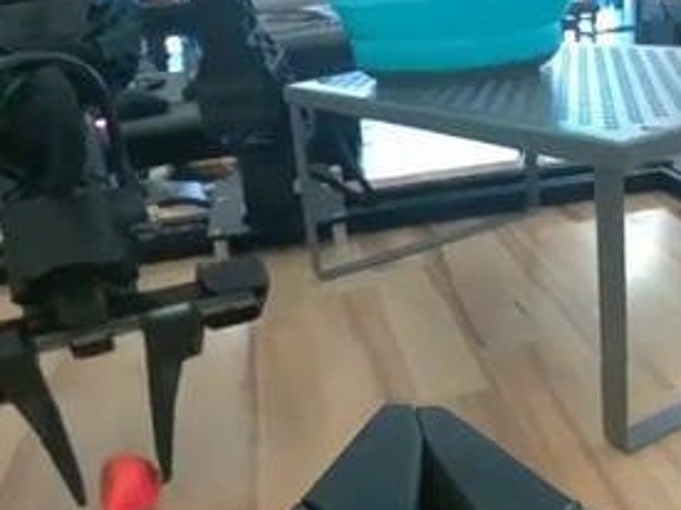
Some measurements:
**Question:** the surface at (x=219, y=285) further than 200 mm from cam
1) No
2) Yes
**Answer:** 2)

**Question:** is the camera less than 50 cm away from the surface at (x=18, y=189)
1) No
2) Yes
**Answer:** 2)

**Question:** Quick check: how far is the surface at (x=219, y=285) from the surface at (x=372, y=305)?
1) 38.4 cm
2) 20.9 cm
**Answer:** 2)

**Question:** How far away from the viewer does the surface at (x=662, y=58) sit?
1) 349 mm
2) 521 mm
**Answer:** 2)

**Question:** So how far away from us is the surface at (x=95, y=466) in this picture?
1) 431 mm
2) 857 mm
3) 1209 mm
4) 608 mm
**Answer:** 1)

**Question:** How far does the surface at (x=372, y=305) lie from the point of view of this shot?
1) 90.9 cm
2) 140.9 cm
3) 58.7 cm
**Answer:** 3)

